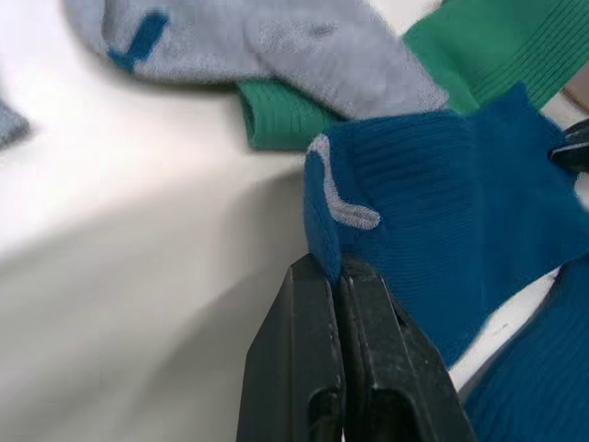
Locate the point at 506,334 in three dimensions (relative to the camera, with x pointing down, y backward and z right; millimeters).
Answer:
(44, -150, 82)

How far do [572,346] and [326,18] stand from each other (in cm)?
15.6

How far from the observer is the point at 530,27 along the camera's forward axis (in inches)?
7.13

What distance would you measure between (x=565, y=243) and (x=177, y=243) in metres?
0.15

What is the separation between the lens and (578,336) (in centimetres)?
14.4

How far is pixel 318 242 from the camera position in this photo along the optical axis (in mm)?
84

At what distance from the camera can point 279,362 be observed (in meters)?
0.06

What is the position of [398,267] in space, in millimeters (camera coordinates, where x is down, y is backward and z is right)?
(13, -113, 30)

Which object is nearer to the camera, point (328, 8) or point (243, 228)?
point (243, 228)

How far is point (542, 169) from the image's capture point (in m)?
0.17

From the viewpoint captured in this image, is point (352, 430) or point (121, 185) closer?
point (352, 430)

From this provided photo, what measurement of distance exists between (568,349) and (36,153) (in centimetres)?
18.6

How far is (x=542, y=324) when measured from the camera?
0.15m

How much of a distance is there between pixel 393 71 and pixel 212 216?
3.62 inches

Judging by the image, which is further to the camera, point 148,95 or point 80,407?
point 148,95

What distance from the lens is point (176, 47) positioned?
0.13 metres

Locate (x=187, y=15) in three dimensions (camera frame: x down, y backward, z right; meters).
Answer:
(-0.073, -0.139, -0.038)

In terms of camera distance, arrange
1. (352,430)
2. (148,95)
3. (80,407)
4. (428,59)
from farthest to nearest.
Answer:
(428,59)
(148,95)
(80,407)
(352,430)

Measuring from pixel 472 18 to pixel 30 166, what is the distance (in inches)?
7.57

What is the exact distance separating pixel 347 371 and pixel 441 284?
66mm

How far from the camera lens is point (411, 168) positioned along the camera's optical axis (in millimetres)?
112

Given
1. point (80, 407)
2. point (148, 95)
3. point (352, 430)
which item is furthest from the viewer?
point (148, 95)

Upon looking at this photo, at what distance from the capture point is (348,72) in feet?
0.48
